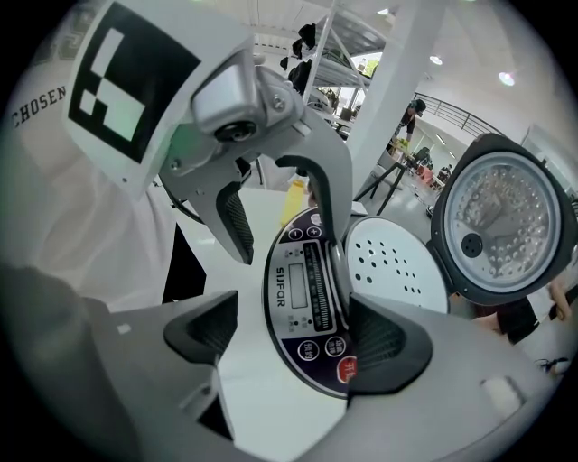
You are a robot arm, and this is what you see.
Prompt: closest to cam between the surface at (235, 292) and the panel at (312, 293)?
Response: That would be the surface at (235, 292).

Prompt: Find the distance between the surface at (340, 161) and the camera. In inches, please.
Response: 4 in from the camera.

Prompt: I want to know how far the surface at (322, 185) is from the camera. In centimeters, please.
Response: About 10 cm from the camera.

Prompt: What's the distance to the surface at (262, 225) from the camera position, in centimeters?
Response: It's 41 cm away.

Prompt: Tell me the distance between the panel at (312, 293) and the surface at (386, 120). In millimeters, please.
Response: Approximately 1206 mm.

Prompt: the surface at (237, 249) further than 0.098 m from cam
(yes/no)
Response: yes

